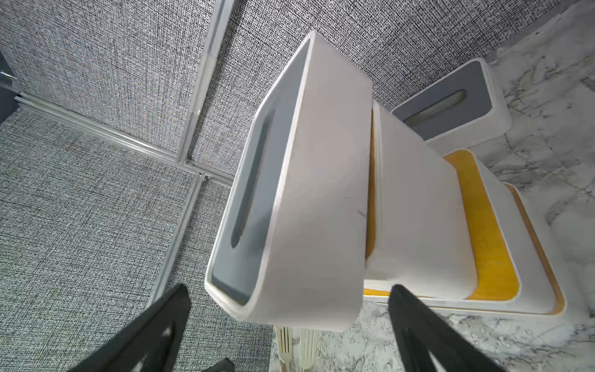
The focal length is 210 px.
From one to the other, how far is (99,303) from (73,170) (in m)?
0.389

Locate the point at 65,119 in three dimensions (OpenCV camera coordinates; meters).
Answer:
(-0.741, -0.188, 0.686)

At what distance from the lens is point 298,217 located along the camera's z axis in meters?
0.095

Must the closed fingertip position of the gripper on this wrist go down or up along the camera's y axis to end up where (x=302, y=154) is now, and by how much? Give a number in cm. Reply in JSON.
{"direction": "up", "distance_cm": 6.3}

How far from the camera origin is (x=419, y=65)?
46.5 centimetres

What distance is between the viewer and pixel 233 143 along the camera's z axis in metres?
0.732

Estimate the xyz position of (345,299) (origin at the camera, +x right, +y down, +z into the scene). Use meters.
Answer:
(0.027, 0.052, 0.098)

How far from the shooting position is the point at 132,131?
741 millimetres

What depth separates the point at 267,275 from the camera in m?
0.085

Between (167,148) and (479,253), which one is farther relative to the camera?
(167,148)

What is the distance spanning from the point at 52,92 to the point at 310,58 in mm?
938

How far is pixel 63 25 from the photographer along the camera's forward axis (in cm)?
48.3

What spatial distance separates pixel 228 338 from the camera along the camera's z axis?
27.35 inches

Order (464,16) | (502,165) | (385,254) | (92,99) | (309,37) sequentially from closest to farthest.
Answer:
(385,254), (309,37), (502,165), (464,16), (92,99)

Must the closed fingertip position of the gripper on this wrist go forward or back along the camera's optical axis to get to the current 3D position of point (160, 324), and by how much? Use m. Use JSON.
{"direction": "back", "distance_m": 0.020}

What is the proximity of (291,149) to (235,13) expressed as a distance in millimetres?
467

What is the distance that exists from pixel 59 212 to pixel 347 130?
859mm

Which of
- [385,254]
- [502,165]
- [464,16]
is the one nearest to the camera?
[385,254]

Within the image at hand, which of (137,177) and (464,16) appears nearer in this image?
(464,16)

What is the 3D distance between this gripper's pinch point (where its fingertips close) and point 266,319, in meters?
0.014

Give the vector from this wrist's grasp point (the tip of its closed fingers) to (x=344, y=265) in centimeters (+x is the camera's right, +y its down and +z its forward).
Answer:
(2.6, -1.3, 0.5)

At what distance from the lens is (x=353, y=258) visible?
10.4 centimetres

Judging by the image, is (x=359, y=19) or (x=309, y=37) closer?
(x=309, y=37)

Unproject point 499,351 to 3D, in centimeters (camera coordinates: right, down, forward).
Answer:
(27.3, 20.7, 27.1)

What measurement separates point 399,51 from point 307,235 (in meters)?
0.509

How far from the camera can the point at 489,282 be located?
0.159 m
